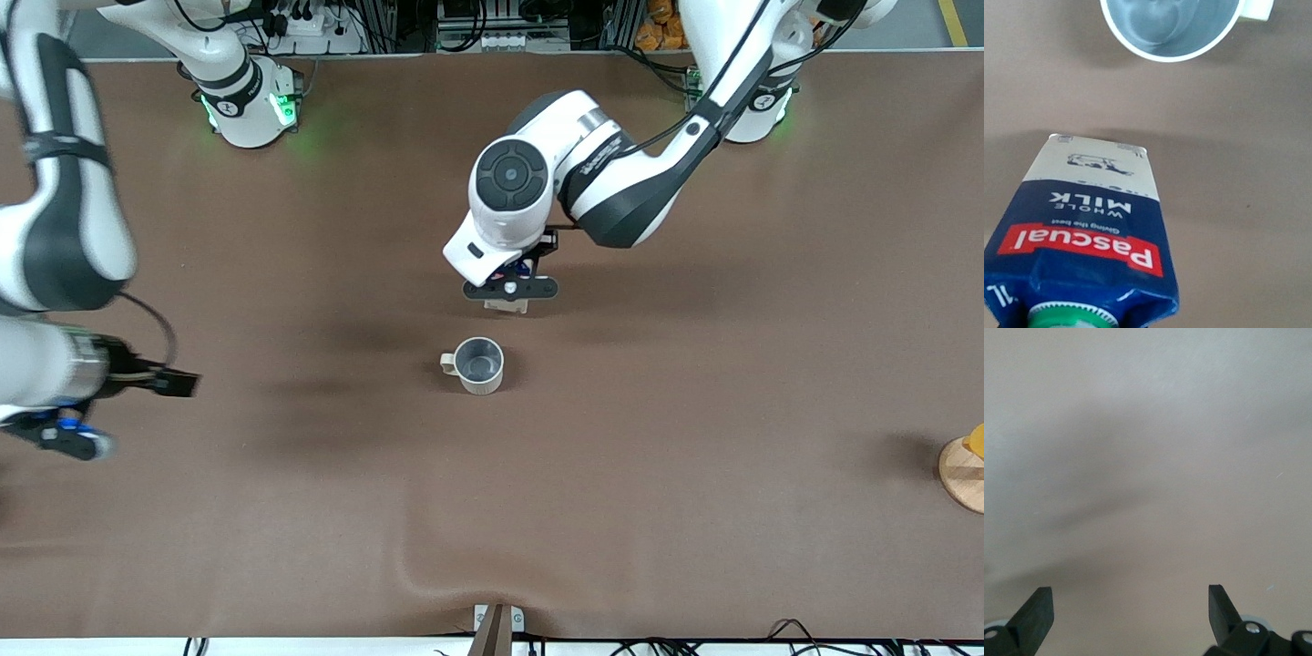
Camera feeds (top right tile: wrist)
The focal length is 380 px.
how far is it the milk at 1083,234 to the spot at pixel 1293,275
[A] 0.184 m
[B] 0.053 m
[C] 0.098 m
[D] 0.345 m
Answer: [D]
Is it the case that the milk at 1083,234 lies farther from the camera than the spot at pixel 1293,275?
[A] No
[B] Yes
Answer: [A]
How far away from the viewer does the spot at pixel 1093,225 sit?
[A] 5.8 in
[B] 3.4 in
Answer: [A]
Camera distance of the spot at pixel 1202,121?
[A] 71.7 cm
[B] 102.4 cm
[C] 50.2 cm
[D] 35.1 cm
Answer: [D]
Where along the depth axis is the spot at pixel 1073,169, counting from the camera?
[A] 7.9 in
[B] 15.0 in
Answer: [A]
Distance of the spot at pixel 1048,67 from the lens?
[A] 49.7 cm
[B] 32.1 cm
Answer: [B]
